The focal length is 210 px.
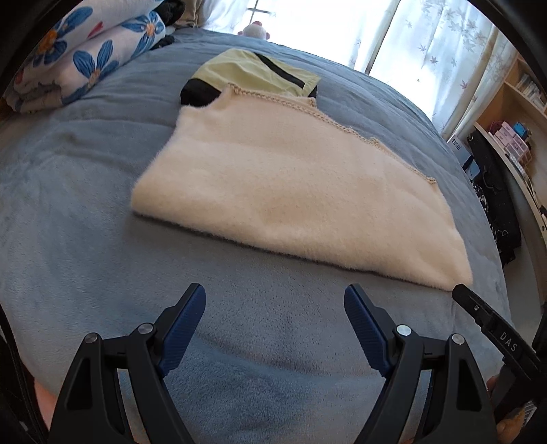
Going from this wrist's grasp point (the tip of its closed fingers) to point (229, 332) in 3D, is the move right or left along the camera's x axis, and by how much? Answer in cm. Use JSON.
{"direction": "left", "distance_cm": 3.5}

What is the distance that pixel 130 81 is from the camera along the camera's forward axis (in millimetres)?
343

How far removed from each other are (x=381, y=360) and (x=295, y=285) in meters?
0.139

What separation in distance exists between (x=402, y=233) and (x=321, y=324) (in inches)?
6.55

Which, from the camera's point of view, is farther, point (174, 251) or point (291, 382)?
point (174, 251)

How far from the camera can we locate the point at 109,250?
160 mm

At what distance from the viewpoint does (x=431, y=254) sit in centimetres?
26.2

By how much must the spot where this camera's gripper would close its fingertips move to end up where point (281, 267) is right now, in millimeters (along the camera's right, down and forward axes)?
(9, 0, 75)

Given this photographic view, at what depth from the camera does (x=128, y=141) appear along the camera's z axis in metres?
0.242

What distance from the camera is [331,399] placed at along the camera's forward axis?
0.141 m

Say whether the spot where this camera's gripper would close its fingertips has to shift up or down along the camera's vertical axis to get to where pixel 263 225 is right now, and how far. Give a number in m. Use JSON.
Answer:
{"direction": "up", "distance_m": 0.041}

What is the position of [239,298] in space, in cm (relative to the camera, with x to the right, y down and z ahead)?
(-2.9, 5.9, 17.9)

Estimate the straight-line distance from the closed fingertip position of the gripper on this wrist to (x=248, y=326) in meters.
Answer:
0.063

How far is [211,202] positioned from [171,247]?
0.058 metres

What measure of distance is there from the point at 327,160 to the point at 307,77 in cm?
33.8

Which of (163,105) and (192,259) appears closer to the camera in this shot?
(192,259)

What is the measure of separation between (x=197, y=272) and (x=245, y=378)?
10.3 centimetres

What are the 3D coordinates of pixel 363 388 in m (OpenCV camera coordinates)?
(0.091, 0.156, 0.152)

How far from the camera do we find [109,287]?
0.470ft

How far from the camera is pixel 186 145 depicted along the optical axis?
0.227m

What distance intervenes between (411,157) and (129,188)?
25.07 inches

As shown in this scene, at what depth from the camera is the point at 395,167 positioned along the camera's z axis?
0.338 metres

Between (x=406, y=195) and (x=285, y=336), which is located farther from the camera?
(x=406, y=195)

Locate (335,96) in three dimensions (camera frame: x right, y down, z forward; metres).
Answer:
(0.187, -0.404, 0.510)

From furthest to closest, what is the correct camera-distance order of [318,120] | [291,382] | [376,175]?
[318,120] → [376,175] → [291,382]

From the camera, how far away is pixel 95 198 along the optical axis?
0.182 m

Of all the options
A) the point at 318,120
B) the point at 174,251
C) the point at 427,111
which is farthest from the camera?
the point at 427,111
